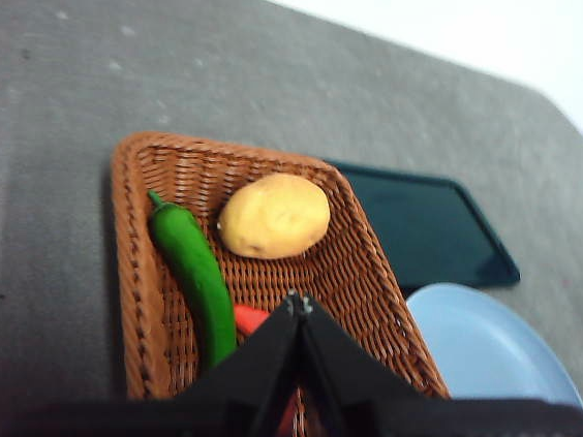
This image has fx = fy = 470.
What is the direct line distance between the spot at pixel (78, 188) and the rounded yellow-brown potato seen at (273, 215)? My estimate is 15.1 cm.
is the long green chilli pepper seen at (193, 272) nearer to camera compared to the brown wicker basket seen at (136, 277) No
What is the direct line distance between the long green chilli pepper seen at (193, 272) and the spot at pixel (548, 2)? That's roughly 88.9 cm.
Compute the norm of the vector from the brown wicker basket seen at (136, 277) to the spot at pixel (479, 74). My estimate is 90.8 cm.
